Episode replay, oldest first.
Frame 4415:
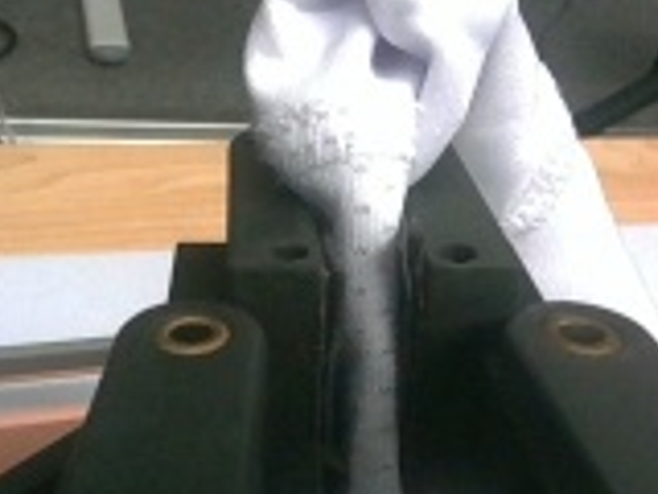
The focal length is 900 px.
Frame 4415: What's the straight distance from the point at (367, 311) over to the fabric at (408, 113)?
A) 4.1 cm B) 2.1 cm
B) 2.1 cm
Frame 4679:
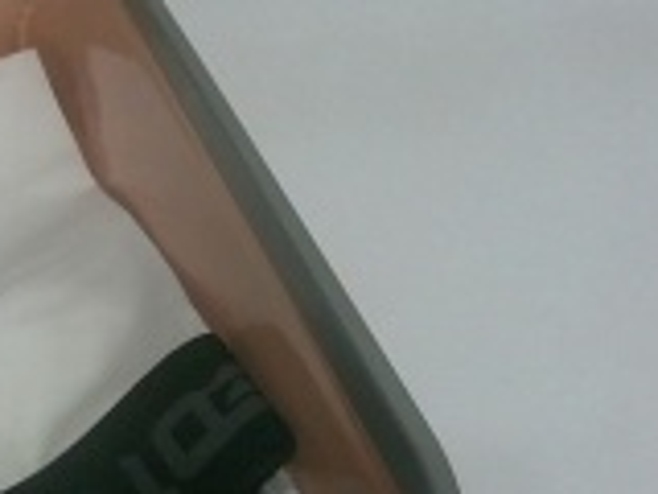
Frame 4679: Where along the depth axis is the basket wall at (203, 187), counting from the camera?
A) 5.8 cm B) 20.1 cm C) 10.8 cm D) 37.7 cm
B) 20.1 cm
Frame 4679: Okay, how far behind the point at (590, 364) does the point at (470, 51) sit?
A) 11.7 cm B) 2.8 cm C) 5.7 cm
A) 11.7 cm
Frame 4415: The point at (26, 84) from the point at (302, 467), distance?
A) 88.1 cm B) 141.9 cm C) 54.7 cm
B) 141.9 cm
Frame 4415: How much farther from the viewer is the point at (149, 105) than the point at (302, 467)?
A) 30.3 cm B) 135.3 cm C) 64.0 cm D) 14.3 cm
B) 135.3 cm
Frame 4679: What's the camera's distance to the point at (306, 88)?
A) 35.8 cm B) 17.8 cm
A) 35.8 cm
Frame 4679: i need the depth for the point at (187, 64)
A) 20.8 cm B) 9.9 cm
A) 20.8 cm
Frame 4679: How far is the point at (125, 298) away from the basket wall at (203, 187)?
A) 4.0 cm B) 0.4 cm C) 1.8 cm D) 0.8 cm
A) 4.0 cm
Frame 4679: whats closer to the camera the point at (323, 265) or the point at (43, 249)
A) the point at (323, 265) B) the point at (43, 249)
A) the point at (323, 265)
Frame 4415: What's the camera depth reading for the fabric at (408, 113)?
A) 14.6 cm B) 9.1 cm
B) 9.1 cm
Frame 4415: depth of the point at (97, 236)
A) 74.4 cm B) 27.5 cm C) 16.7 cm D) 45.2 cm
D) 45.2 cm
